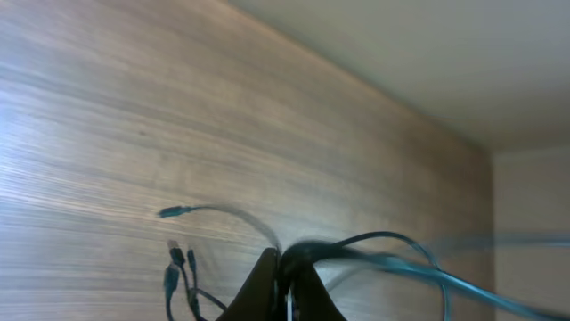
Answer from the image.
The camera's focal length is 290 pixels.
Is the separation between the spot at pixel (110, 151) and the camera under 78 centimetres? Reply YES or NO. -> YES
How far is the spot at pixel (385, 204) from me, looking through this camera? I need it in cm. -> About 63.7 centimetres from the camera.
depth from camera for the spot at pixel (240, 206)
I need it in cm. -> It's roughly 45.9 centimetres from the lens.
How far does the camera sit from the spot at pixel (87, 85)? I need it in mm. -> It's about 372 millimetres away.
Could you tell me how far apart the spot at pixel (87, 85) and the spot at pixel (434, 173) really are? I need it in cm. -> It comes to 76.2 centimetres.
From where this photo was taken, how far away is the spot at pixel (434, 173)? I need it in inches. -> The depth is 29.6 inches.
